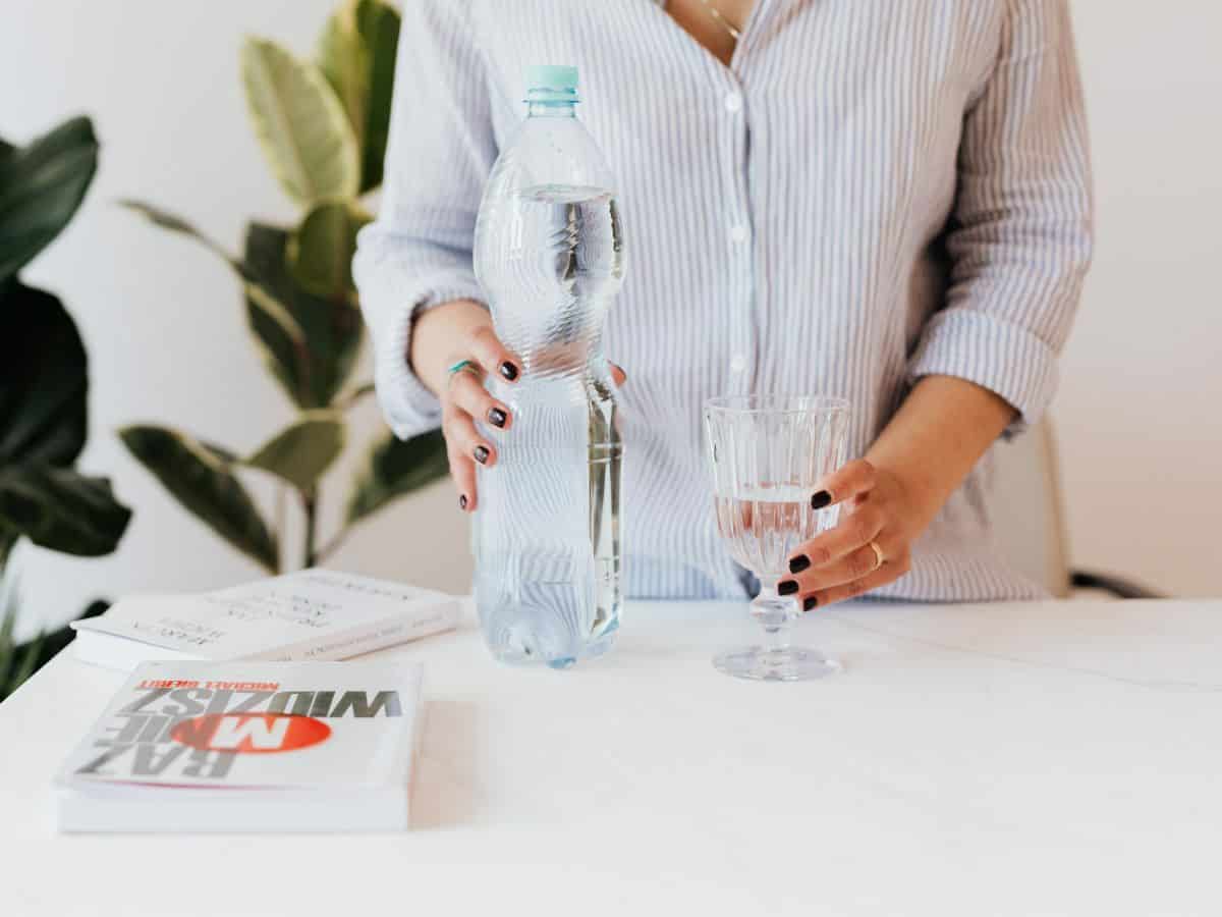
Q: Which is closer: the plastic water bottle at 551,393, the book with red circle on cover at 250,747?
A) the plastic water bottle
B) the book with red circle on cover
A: B
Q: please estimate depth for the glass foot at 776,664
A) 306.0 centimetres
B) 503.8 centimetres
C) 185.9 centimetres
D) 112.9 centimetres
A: D
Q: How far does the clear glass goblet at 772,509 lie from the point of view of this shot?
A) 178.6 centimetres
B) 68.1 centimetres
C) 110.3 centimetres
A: C
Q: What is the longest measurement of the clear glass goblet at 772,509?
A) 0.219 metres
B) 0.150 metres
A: B
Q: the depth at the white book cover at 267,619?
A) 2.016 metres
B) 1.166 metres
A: B
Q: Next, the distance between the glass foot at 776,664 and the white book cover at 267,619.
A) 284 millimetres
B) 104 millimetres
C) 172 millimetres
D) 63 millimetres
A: A
